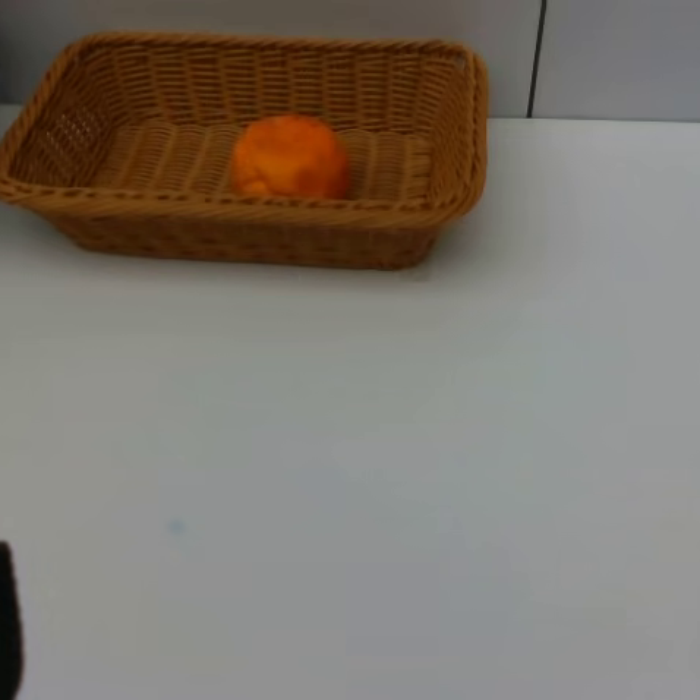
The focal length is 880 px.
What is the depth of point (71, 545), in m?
0.429
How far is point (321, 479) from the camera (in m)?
0.453
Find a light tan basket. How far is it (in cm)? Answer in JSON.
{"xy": [229, 235], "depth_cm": 53.6}
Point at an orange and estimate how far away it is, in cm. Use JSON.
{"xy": [292, 157], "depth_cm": 53.2}
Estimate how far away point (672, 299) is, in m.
0.539
